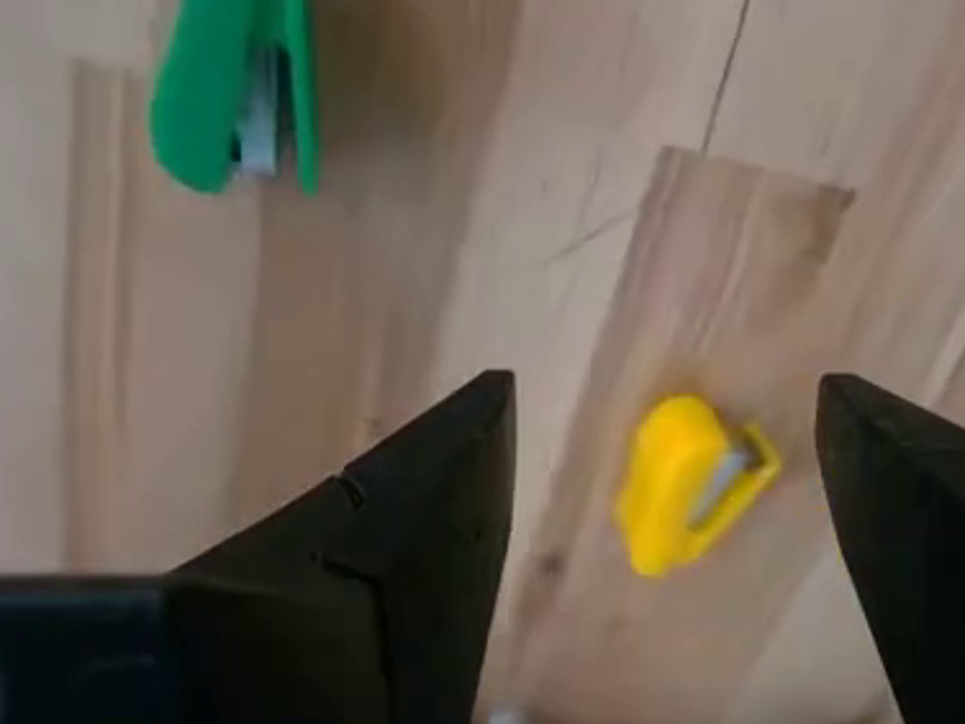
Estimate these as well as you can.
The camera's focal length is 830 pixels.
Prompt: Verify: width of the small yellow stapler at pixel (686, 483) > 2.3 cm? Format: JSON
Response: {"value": true}

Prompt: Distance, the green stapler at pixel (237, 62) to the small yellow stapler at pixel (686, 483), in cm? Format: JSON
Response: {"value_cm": 11.7}

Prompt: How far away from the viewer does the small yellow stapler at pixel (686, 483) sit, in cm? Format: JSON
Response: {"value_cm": 17.6}

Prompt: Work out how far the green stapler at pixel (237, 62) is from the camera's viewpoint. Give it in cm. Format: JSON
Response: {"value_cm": 12.0}

